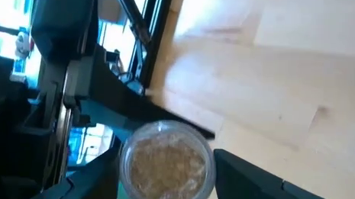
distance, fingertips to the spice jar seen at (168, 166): 0.9cm
